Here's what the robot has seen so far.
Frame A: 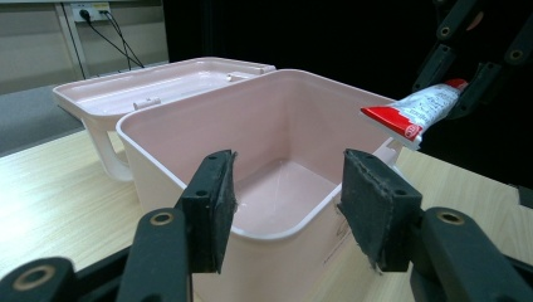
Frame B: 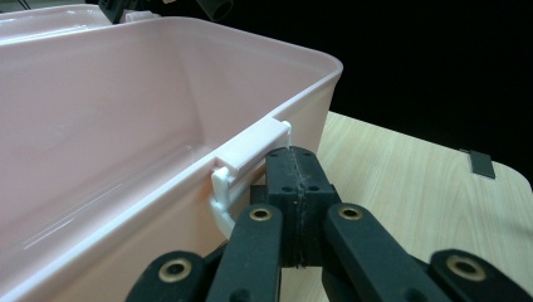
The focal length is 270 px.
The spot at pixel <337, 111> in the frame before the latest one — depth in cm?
I'd say 31.0 cm.
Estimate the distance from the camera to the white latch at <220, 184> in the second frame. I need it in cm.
8.0 cm.
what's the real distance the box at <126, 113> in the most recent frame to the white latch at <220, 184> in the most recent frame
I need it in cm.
Straight line: 18.7 cm.
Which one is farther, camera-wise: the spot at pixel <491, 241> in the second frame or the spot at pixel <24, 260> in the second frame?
My answer is the spot at pixel <491, 241> in the second frame.
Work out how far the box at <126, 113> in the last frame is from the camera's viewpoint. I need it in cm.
The depth is 22.9 cm.
